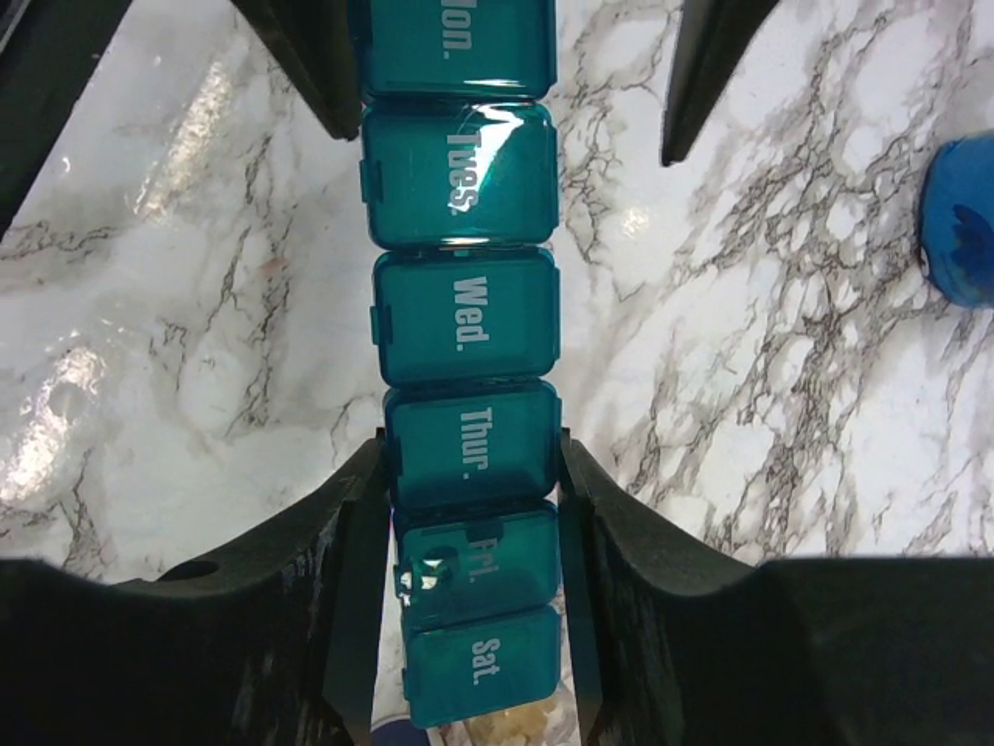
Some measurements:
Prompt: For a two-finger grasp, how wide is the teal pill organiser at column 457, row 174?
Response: 2.7cm

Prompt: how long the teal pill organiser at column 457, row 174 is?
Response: 4.0cm

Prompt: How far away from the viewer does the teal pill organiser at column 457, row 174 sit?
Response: 12.2cm

